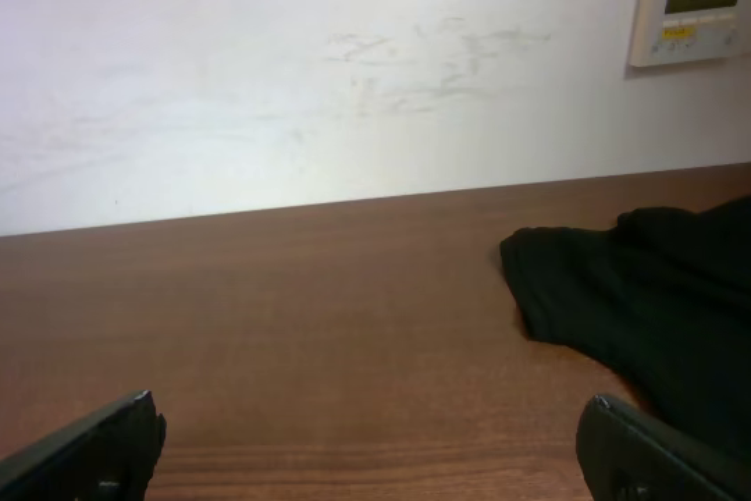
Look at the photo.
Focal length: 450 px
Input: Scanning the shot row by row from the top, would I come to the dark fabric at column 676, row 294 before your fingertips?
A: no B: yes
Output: B
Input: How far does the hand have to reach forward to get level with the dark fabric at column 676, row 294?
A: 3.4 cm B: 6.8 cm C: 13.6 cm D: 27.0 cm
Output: D
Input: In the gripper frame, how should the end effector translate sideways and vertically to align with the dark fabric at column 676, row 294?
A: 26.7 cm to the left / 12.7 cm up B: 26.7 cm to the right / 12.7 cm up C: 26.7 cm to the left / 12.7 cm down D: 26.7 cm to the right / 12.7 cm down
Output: D
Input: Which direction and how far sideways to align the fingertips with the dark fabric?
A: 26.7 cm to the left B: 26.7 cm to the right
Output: B
